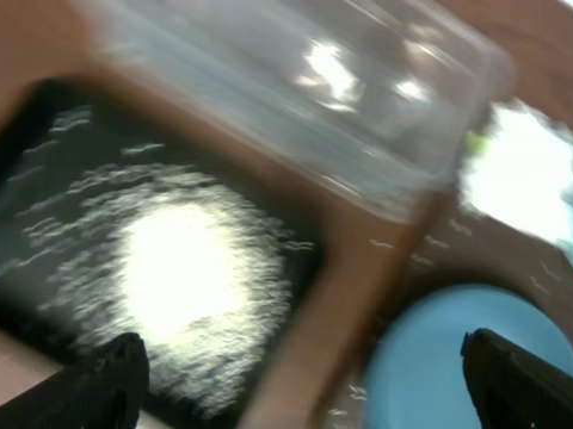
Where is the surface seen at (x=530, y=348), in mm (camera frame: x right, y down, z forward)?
(234, 129, 359)

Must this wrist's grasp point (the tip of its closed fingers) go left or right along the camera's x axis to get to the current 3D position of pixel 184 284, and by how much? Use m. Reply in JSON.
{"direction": "left", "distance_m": 0.088}

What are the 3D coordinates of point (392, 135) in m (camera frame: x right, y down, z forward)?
(0.104, -0.078, 0.376)

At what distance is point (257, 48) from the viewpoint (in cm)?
37.0

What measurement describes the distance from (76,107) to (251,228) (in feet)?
0.595

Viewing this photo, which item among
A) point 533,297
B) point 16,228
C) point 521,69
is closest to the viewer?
point 16,228

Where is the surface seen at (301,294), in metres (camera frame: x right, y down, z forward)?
(0.013, 0.071, 0.340)

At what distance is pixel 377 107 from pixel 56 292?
326mm

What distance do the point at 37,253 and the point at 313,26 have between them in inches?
12.61

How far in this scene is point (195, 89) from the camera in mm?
354

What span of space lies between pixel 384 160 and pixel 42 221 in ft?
0.990

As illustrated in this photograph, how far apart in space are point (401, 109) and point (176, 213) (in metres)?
0.239

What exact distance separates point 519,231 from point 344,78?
23.4cm

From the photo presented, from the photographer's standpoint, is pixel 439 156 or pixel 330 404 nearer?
pixel 330 404

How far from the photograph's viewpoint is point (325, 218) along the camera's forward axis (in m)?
0.355

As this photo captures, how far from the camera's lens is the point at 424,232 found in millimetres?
365

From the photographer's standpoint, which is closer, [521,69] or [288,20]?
[288,20]

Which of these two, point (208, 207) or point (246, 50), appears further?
point (246, 50)

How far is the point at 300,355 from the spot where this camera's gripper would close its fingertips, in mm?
253

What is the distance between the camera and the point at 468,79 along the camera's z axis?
40.4 centimetres

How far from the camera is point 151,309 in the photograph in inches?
12.61

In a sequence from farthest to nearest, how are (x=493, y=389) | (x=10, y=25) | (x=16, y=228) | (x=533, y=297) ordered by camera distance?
(x=533, y=297), (x=10, y=25), (x=16, y=228), (x=493, y=389)

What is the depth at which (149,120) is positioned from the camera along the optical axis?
13.58 inches

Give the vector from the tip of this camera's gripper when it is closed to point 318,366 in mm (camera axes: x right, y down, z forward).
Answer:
(24, 97, 238)

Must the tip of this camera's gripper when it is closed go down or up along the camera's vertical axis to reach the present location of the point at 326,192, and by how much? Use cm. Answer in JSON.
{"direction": "up", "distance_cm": 5.4}

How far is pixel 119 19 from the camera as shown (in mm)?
352

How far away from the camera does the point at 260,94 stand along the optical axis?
362 millimetres
